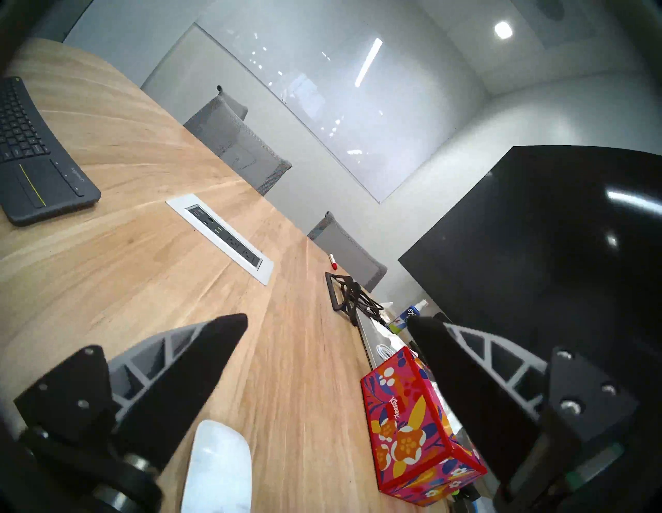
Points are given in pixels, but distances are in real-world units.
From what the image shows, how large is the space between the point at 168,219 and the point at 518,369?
1.580 ft

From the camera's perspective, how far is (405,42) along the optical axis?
2.289 m

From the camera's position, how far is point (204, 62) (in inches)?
87.68

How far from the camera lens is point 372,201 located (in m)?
2.778

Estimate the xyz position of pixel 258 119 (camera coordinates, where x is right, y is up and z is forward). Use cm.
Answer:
(-69.8, 133.5, 244.5)

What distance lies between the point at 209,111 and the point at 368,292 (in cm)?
112.9

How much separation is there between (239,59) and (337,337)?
2835mm

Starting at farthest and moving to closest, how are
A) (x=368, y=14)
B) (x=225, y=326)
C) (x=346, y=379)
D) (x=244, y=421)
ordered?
1. (x=368, y=14)
2. (x=346, y=379)
3. (x=244, y=421)
4. (x=225, y=326)

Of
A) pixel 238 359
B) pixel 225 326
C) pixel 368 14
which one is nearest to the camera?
pixel 225 326

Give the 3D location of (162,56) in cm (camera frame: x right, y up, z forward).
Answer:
(-161.5, 190.3, 202.1)

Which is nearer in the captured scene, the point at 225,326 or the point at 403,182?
the point at 225,326

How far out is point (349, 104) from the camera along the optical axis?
2460mm

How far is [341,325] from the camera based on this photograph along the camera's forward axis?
0.648m

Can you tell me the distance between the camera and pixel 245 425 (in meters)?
0.241

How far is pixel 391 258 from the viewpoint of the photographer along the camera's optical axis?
6.016ft

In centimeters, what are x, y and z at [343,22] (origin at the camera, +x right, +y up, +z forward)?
(15.9, 229.1, 219.9)

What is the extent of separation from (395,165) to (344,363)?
100.71 inches

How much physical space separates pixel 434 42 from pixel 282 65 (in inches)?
63.82

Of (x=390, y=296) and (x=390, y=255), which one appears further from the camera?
(x=390, y=255)

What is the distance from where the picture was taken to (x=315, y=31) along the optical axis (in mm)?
2214

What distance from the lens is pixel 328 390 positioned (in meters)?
0.399

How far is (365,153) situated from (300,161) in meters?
0.685

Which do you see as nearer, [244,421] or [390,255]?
[244,421]
